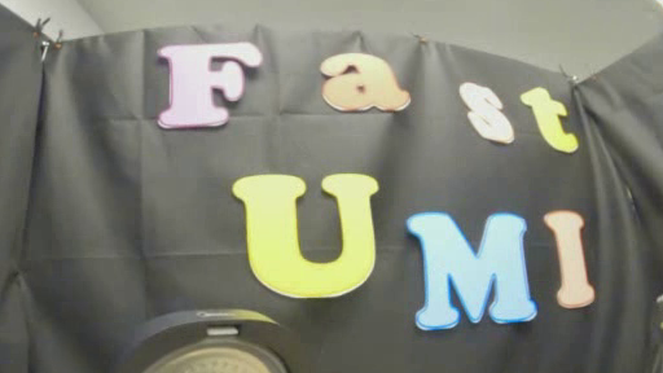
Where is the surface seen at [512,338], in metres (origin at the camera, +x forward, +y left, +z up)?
(0.991, -0.524, -0.402)

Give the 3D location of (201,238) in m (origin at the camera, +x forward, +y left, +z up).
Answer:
(0.909, 0.298, -0.135)

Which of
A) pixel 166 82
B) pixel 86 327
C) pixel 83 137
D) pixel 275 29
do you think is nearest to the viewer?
pixel 86 327

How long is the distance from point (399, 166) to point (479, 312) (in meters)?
0.470

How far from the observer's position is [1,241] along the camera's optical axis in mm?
722

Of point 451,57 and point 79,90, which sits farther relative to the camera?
point 451,57

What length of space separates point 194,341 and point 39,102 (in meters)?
1.049

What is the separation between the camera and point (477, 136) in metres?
1.231

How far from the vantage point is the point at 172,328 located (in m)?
0.361

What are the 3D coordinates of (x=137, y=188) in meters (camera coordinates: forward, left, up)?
(0.932, 0.464, 0.008)

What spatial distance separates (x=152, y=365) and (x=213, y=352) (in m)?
0.068

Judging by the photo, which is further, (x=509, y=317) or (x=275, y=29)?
(x=275, y=29)

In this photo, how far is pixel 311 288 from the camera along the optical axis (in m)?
0.914

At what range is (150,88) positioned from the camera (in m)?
1.077

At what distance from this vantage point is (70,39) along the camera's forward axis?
1.129m

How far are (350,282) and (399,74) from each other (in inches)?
30.17

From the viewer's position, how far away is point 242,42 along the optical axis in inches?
48.62

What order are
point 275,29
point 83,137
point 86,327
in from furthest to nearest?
1. point 275,29
2. point 83,137
3. point 86,327

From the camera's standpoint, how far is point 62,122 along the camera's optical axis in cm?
96.3

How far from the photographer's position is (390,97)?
1.220m

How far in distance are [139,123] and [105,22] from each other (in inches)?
93.27

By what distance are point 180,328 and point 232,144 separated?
2.446 feet

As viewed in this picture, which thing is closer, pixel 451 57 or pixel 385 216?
pixel 385 216
